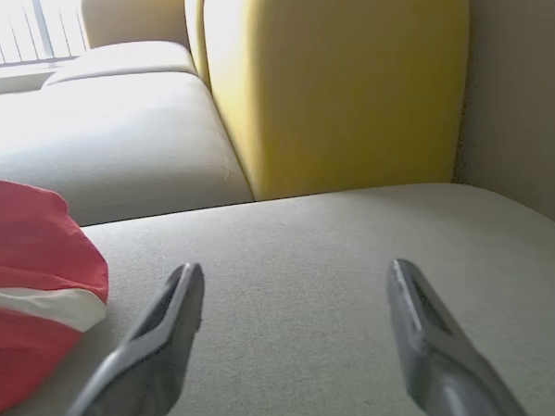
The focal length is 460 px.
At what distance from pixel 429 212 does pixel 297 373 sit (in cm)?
28.5

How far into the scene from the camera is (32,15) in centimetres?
366.3

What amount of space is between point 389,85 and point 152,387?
2.057 ft

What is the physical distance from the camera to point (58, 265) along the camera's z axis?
33.5 centimetres

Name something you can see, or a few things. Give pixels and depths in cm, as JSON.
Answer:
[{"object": "yellow backrest", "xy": [334, 51], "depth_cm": 62.5}]

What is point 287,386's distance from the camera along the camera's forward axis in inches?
11.00

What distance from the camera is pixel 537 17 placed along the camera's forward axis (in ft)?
1.766

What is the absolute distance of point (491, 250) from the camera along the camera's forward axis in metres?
0.415

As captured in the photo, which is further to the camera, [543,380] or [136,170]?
[136,170]

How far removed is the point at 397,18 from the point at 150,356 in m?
0.627

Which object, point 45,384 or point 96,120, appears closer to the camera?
point 45,384

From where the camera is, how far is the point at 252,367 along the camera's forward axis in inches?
11.59

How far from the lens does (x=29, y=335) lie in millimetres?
281

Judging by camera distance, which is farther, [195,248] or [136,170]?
[136,170]

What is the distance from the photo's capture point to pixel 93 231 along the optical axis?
49.7 centimetres

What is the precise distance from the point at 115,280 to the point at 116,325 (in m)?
0.065

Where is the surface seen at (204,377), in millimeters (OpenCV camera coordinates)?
(-47, 109, 289)

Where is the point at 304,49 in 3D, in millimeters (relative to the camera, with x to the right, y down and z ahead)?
(36, -211, 624)
